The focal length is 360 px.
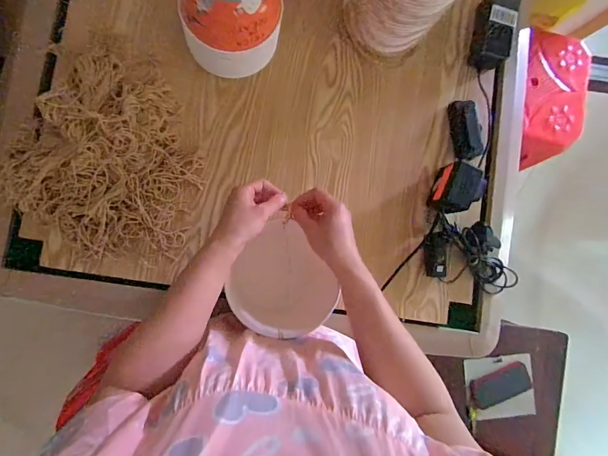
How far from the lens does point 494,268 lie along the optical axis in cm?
69.6

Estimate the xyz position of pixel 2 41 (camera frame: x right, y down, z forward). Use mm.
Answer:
(-517, -320, 558)

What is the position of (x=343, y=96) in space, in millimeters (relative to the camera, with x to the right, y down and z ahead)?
(72, -245, 675)

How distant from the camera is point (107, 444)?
27.7cm

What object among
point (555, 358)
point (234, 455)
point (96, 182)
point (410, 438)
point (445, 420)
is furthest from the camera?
point (555, 358)

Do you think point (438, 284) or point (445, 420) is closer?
point (445, 420)

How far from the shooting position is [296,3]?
2.069 feet

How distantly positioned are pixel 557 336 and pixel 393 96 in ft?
2.754

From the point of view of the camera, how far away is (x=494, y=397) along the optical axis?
1061mm

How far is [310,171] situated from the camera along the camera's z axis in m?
0.657

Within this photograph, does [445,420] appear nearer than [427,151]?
Yes

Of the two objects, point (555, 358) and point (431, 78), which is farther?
point (555, 358)

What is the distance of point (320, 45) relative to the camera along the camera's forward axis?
25.99 inches

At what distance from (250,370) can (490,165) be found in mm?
596

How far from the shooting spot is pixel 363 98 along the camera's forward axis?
685 millimetres

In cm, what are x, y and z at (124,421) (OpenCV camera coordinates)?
(-15.7, 16.8, 31.0)

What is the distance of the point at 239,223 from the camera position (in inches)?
17.50

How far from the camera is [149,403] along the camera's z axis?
0.340 metres

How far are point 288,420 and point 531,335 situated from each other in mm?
992

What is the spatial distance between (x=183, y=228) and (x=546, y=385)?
1055 mm

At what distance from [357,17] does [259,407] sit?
0.634 metres

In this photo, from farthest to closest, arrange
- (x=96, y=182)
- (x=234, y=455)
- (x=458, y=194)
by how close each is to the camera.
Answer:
1. (x=458, y=194)
2. (x=96, y=182)
3. (x=234, y=455)

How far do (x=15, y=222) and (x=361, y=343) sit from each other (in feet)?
1.869
